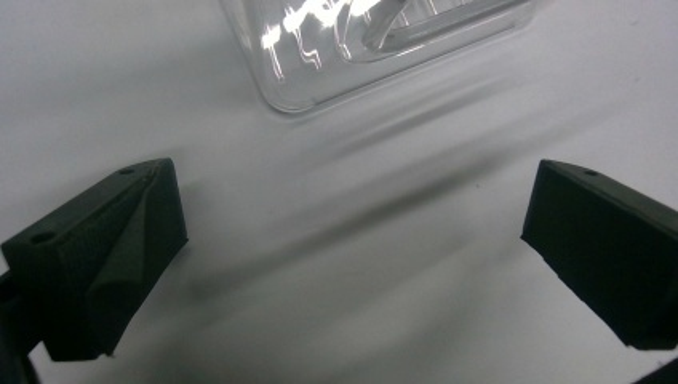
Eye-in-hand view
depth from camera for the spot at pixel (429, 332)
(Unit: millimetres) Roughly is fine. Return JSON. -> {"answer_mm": 104}
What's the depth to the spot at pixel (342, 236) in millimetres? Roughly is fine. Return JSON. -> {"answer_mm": 101}
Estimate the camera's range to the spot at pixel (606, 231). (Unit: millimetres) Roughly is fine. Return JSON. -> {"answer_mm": 70}
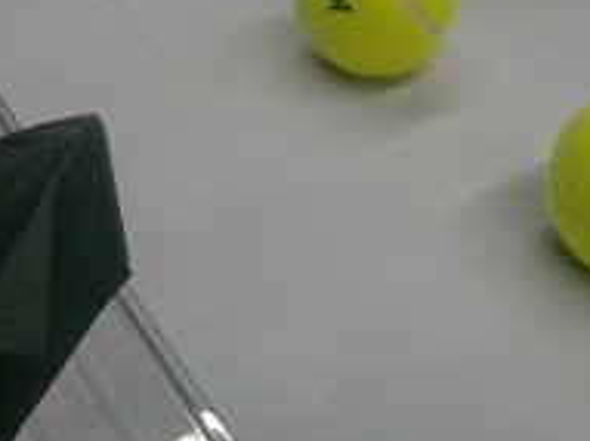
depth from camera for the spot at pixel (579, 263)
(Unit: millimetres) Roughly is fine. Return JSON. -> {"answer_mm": 228}
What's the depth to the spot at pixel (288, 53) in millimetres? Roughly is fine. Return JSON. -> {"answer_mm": 307}
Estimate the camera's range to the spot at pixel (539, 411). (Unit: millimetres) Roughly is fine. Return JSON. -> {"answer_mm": 189}
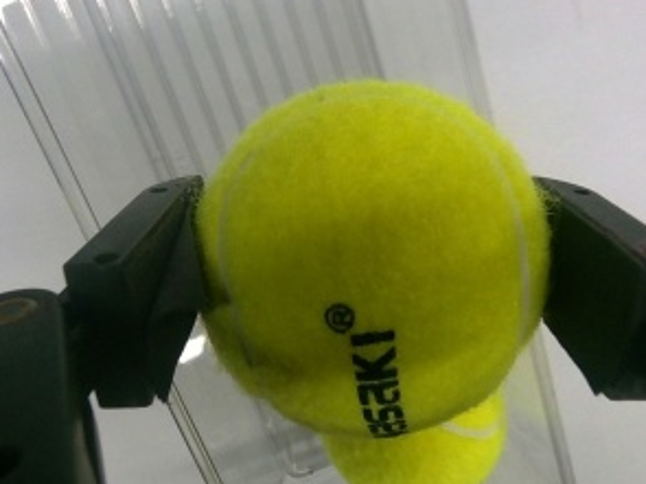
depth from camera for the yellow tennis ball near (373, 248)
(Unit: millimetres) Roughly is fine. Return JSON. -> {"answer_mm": 71}
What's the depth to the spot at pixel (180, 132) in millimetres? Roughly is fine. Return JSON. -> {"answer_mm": 175}
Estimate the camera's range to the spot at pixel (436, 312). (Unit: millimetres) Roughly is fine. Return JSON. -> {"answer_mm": 74}
